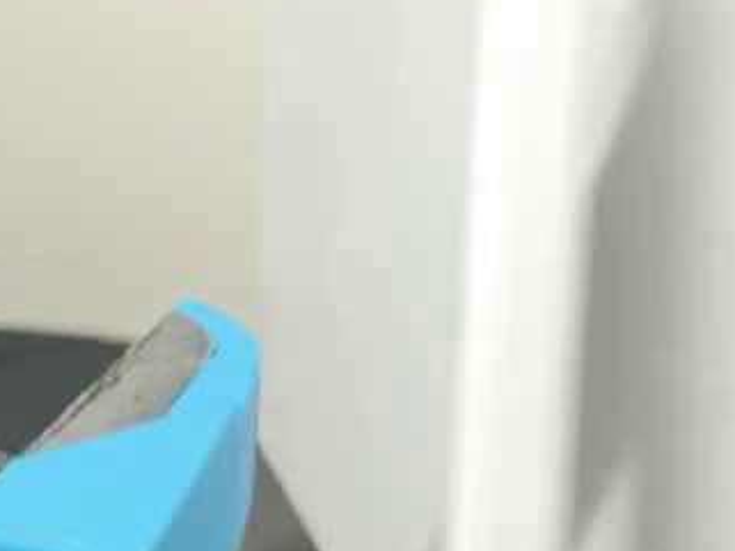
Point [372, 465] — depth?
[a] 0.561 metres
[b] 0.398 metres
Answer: b
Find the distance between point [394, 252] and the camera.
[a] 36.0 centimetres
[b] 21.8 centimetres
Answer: a
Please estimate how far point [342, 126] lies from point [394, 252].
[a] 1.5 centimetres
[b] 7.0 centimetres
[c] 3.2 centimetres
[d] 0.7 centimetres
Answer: b
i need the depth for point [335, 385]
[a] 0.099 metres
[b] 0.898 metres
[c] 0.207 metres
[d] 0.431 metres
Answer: d
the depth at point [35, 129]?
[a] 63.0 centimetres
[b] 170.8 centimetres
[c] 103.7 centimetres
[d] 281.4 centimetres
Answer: c
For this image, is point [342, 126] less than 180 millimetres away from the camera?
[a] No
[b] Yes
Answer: a
